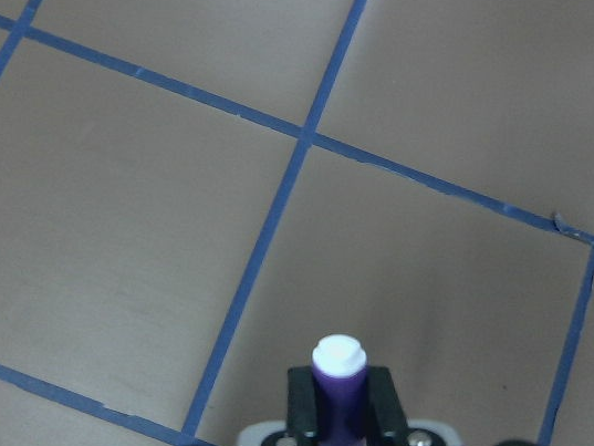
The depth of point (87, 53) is 40.0cm.
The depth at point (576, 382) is 38.4cm.
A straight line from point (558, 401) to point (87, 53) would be 44.5cm long.
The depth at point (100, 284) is 37.4cm.
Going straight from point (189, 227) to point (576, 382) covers 31.2cm.
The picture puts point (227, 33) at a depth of 41.0cm.
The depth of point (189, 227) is 38.4cm.
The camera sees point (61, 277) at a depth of 37.3cm.
